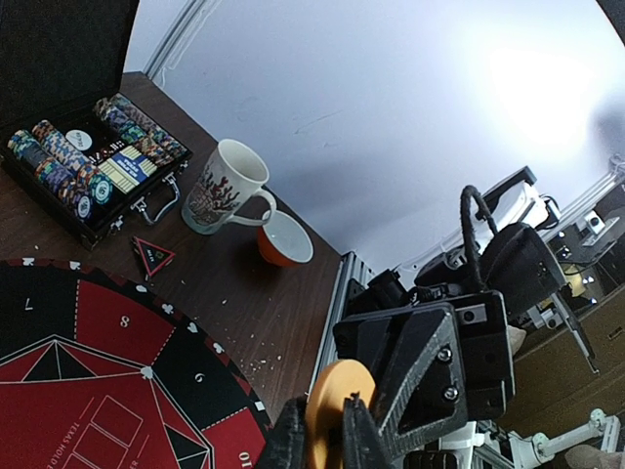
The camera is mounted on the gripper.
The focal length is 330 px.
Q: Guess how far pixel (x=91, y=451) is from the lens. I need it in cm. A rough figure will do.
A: 21 centimetres
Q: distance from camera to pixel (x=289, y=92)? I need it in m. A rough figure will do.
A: 0.71 metres
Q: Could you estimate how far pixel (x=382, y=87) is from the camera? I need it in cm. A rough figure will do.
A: 66 centimetres
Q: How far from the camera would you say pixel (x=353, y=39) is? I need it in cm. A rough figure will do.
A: 62 centimetres
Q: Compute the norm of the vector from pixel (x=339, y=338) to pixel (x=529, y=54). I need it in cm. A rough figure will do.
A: 76 centimetres
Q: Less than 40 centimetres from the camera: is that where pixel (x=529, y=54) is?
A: No
